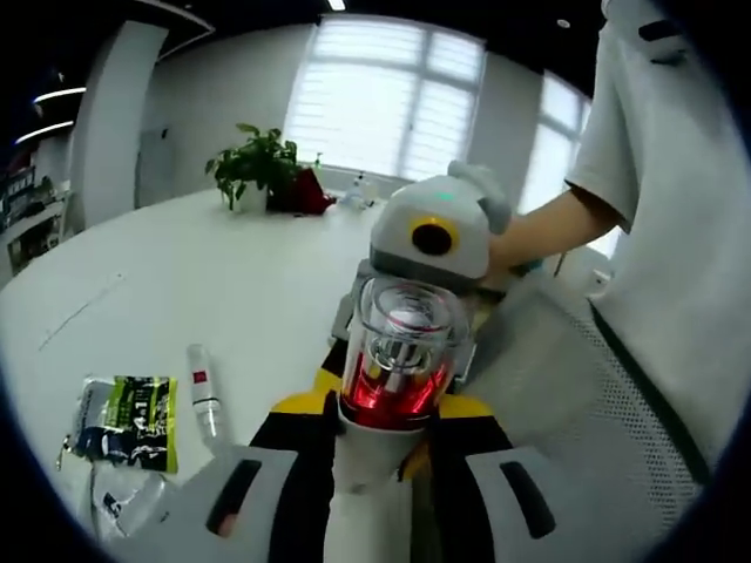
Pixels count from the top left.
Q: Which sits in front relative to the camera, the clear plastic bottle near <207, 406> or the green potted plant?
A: I'd say the clear plastic bottle.
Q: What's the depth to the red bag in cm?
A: About 93.1 cm.
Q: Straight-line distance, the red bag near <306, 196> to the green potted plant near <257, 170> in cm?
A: My estimate is 24.6 cm.
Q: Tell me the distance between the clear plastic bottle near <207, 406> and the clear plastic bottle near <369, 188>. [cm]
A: I get 149.3 cm.
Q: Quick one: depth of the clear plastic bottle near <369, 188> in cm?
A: 148.2 cm from the camera.
